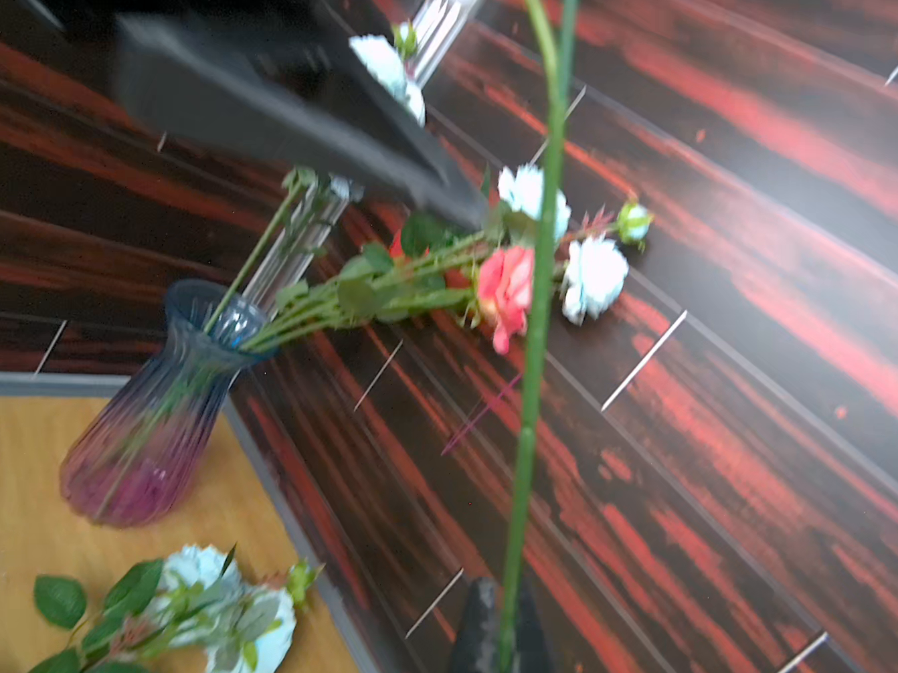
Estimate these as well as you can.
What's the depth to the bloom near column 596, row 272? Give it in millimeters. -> 383 millimeters
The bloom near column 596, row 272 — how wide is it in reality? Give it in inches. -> 2.0 inches
